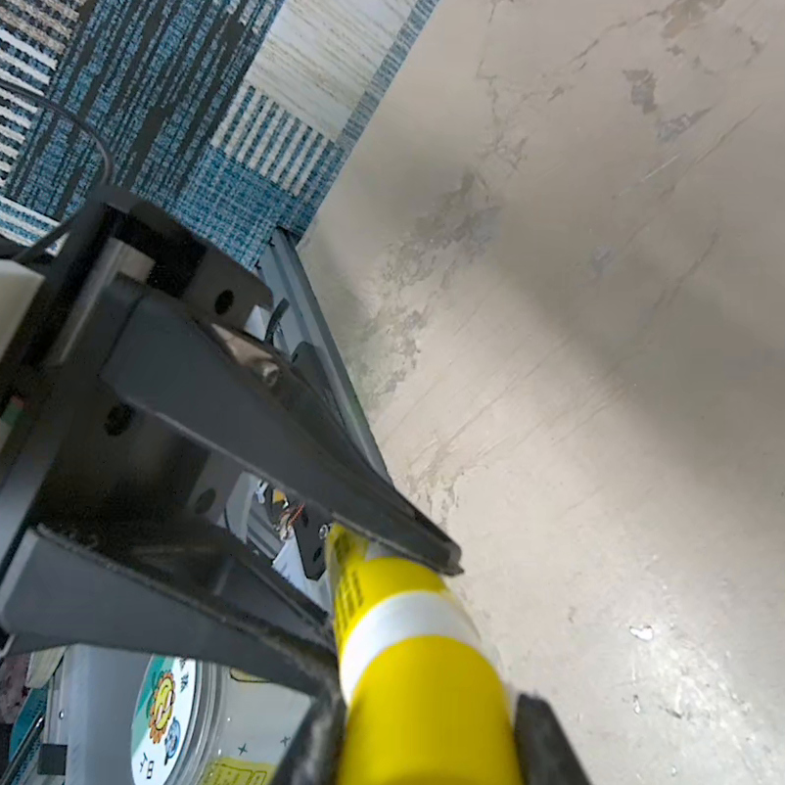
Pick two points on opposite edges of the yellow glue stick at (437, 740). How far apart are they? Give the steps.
True size ≈ 2.1 cm
Endpoints: (345, 739), (514, 741)
Size in the image = sqrt((514 - 345)^2 + (741 - 739)^2) = 169 px
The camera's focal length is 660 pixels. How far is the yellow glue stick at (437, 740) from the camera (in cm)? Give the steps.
Depth = focal length * true size / size in the image = 660 * 2.1 / 169 = 8.2 cm
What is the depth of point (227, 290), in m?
0.171
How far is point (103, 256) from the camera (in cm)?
14.8
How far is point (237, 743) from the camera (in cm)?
33.0
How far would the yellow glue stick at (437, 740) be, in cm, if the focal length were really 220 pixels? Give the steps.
Depth = focal length * true size / size in the image = 220 * 2.1 / 169 = 2.7 cm
